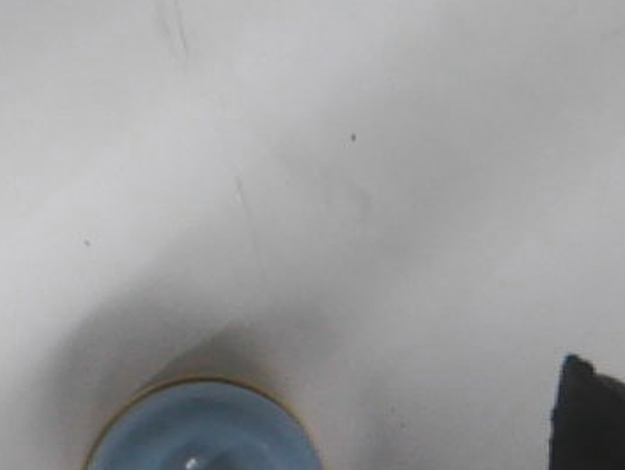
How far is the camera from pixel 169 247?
0.232 meters

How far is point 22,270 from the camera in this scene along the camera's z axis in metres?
0.224

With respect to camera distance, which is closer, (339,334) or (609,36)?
(339,334)

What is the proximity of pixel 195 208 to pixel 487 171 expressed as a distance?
0.276 ft

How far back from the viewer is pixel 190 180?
0.777ft

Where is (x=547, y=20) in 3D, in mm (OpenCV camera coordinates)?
(69, -63, 265)

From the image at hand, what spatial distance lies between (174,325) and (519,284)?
9.7cm

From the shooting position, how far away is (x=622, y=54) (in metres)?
0.267

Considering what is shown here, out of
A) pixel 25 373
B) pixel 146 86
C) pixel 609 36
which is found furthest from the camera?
pixel 609 36

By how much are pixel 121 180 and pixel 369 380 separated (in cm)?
8.6

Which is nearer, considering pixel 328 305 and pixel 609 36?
pixel 328 305

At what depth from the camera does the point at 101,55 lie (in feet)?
0.783

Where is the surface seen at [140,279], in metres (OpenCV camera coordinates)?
(-0.046, 0.012, 0.229)

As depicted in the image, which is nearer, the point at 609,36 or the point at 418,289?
the point at 418,289

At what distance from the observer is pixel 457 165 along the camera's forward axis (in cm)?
25.2

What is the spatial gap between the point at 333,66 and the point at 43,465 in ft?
0.441

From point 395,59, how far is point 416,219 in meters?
0.047

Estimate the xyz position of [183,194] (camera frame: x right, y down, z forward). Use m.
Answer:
(-0.035, -0.011, 0.236)

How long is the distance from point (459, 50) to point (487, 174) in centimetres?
3.8

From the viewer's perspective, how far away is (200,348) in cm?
22.9

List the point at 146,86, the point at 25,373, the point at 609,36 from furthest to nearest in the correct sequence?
the point at 609,36 → the point at 146,86 → the point at 25,373

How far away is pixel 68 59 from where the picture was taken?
0.237 metres

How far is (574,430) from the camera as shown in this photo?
0.323 ft
